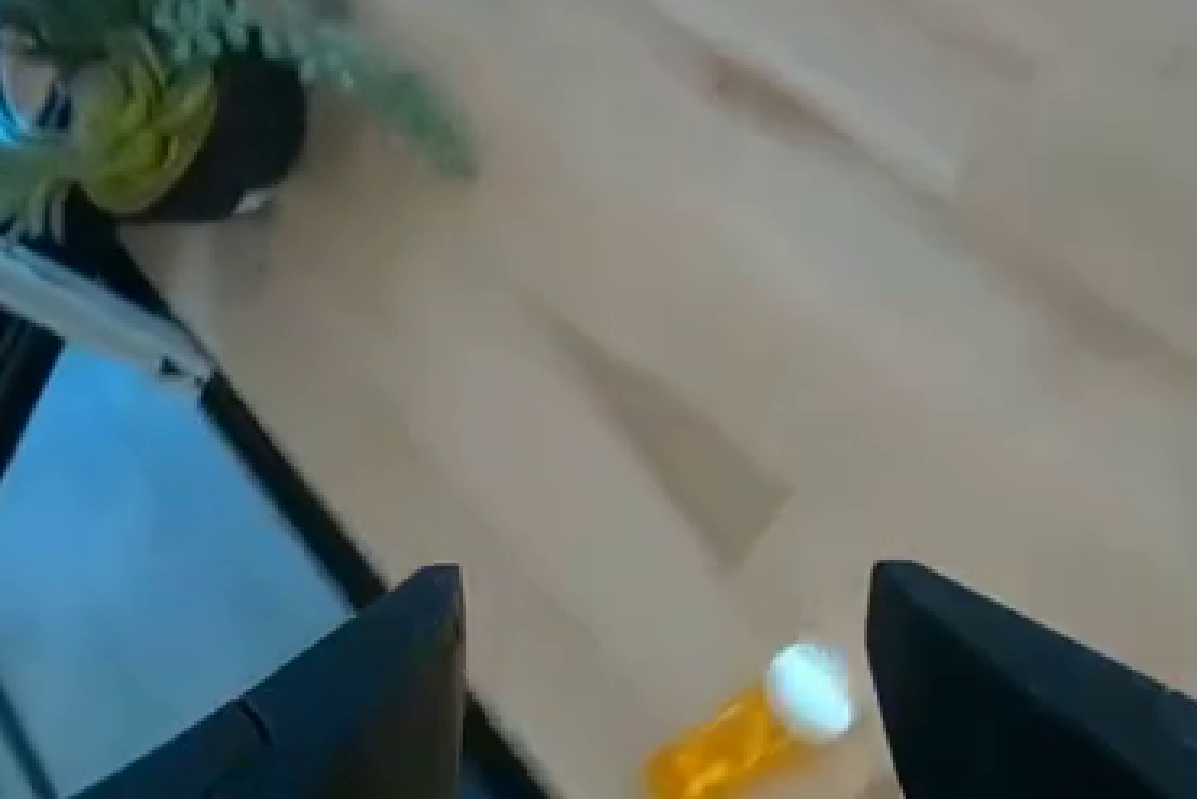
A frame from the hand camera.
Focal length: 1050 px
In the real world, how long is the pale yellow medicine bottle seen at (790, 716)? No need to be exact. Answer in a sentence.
Based on the photo, the length of the pale yellow medicine bottle seen at (790, 716) is estimated at 68mm.
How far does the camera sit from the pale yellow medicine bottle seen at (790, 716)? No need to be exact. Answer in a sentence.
The estimated depth of the pale yellow medicine bottle seen at (790, 716) from the camera is 284mm.
